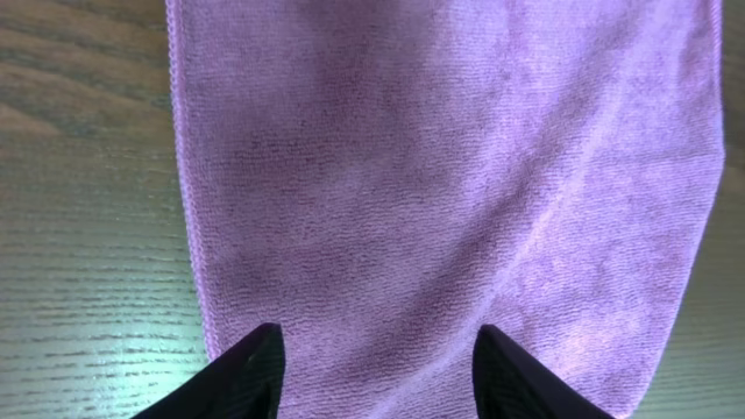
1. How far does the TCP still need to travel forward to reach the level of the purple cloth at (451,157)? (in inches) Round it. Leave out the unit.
4
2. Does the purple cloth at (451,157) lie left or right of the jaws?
right
